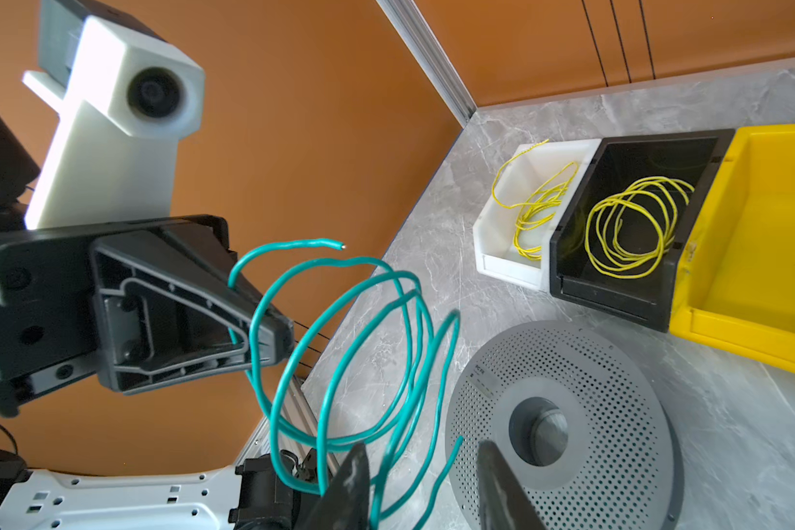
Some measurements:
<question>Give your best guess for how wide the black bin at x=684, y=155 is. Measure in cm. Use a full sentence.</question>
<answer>The span of the black bin at x=684, y=155 from edge to edge is 11.8 centimetres.</answer>
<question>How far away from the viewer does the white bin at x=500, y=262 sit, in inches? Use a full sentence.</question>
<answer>The white bin at x=500, y=262 has a depth from the camera of 17.7 inches.</answer>
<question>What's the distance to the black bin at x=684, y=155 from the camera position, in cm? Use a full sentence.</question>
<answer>The camera sees the black bin at x=684, y=155 at a depth of 33.9 centimetres.</answer>
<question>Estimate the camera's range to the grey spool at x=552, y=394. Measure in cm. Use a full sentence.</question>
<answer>The range from the camera to the grey spool at x=552, y=394 is 30.3 centimetres.</answer>
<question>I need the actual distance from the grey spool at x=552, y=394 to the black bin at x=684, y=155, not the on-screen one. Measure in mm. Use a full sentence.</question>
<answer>The actual distance between the grey spool at x=552, y=394 and the black bin at x=684, y=155 is close to 269 millimetres.</answer>
